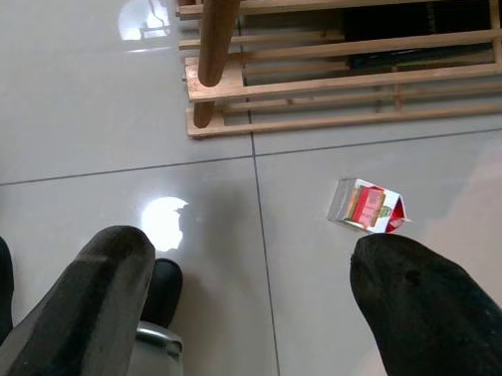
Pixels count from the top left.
1. Please tell me how long the small red-and-white carton at (366, 206) is.
Approximately 0.117 m
2. Estimate the camera's range to the small red-and-white carton at (366, 206).
Approximately 0.595 m
3. The small red-and-white carton at (366, 206) less wide than 0.2 m? (Y/N)
Y
4. Estimate how far from the lens the wooden rack at (234, 92) is.
Approximately 0.396 m
